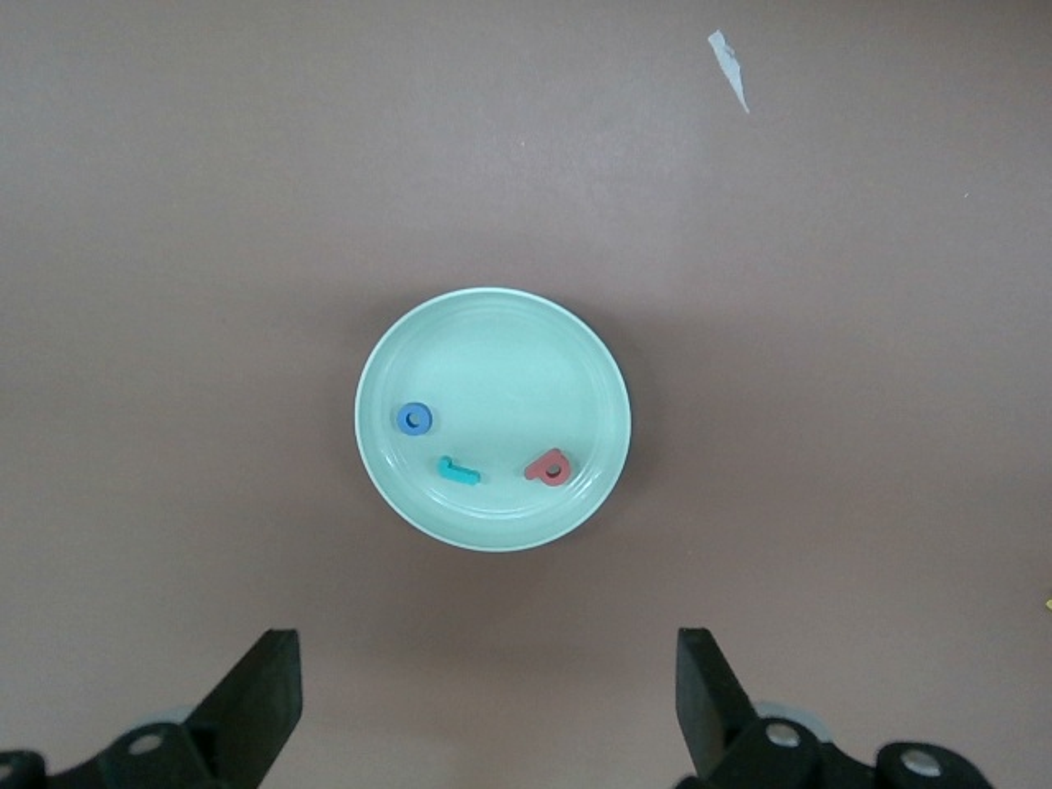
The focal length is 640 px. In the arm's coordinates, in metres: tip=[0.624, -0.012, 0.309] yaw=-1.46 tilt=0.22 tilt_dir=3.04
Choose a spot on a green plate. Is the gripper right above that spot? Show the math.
Green plate: at (516, 382)
Spot straight below the gripper: (536, 358)
Gap right in the image ~ -0.014 m
Gap up in the image ~ -0.019 m
Image right, in the arm's axes = (cos(yaw), sin(yaw)) = (cos(-1.46), sin(-1.46)) = (0.111, -0.994)
Image up, in the arm's axes = (-sin(yaw), cos(yaw)) = (0.994, 0.111)
Move = gap right * image right + gap up * image up = -0.014 * (0.111, -0.994) + (-0.019) * (0.994, 0.111) = (-0.020, 0.012) m
New position = tip + move = (0.624, -0.012) + (-0.020, 0.012) = (0.604, 0.000) m
Length of the move = sqrt((-0.020)**2 + 0.012**2) = 0.023 m
Lined up (within 0.02 m)? 0.023 >= 0.02, so no
